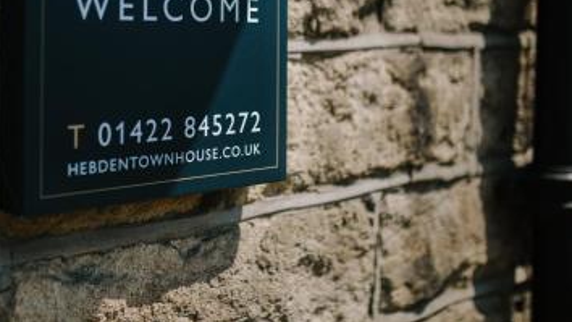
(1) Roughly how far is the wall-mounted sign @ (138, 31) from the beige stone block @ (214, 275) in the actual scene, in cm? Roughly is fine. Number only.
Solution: 26
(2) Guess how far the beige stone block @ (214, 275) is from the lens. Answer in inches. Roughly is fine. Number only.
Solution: 47
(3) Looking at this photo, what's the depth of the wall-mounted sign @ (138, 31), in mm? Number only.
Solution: 1076
